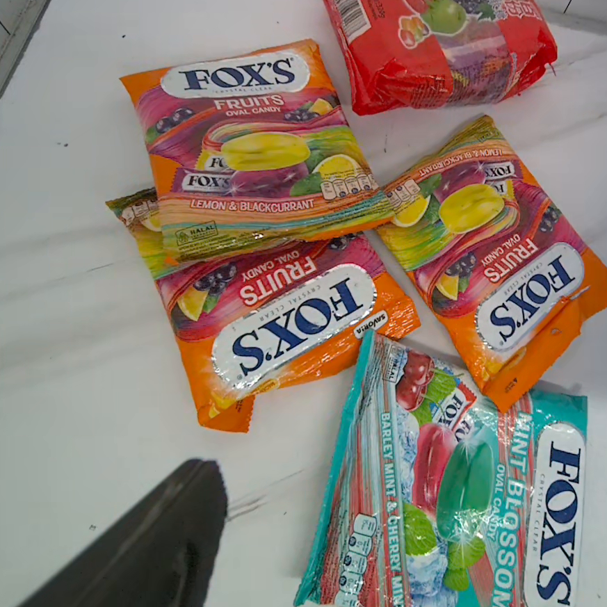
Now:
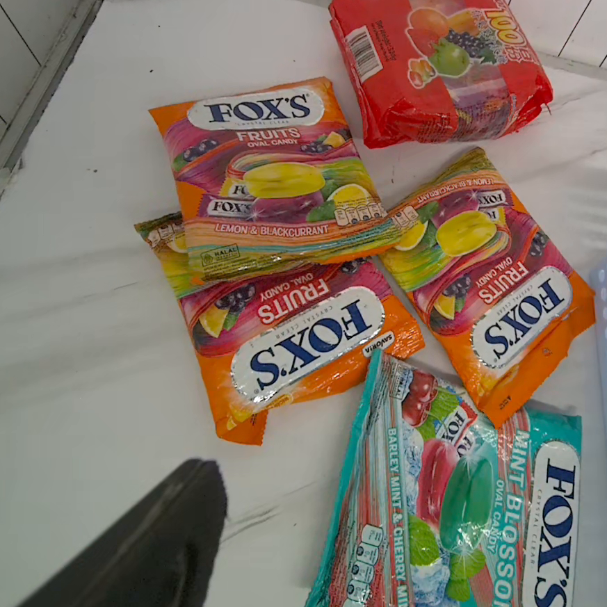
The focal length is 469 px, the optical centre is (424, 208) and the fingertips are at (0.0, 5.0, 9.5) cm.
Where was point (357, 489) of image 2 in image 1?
[349, 477]
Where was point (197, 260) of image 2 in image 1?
[171, 239]
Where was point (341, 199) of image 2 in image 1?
[328, 171]
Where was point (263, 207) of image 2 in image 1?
[242, 181]
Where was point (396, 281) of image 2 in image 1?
[395, 259]
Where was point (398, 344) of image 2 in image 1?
[392, 324]
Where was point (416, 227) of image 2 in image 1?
[417, 201]
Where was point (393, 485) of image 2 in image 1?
[387, 472]
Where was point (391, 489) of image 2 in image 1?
[384, 477]
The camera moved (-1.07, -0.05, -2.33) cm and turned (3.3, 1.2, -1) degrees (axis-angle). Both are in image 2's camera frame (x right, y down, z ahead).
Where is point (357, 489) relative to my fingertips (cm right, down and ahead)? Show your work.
Match in image 1: (349, 477)
Lens distortion: small
With the camera's turn undone = (349, 477) rotated by (-3.3, -1.2, 1) degrees = (331, 514)
Shift in x = 331 − 357 = -26 px
Pixels from centre = 331 − 424 = -93 px
Depth = (focal length × move right − pixels from centre × move ahead) / shift = (469 × (-1.07) − (-93) × (-2.33)) / (-26) = (-501.83 − 216.69) / (-26) = -718.52 / (-26) = 27.6 cm
Right of the camera ≈ -4.0 cm
Down from the camera ≈ 15.5 cm
From the fingertips = (right, down, depth) − fingertips = (-4.0, 15.5, 27.6) − (0.0, 5.0, 9.5) = (-4.0, 10.5, 18.1) cm
Between the fingers? no
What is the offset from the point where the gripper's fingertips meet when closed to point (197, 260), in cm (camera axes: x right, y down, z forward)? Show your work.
Match in image 1: (171, 239)
Lens distortion: small
With the camera's turn undone = (171, 239) rotated by (-3.3, -1.2, 1) degrees = (156, 262)
Shift in x = 156 − 197 = -41 px
Pixels from centre = 156 − 424 = -268 px
Depth = (focal length × move right − pixels from centre × move ahead) / shift = (469 × (-1.07) − (-268) × (-2.33)) / (-41) = (-501.83 − 624.44) / (-41) = -1126.27 / (-41) = 27.5 cm
Right of the camera ≈ -13.5 cm
Down from the camera ≈ 2.9 cm
From the fingertips = (right, down, depth) − fingertips = (-13.5, 2.9, 27.5) − (0.0, 5.0, 9.5) = (-13.5, -2.1, 18.0) cm
Between the fingers? no
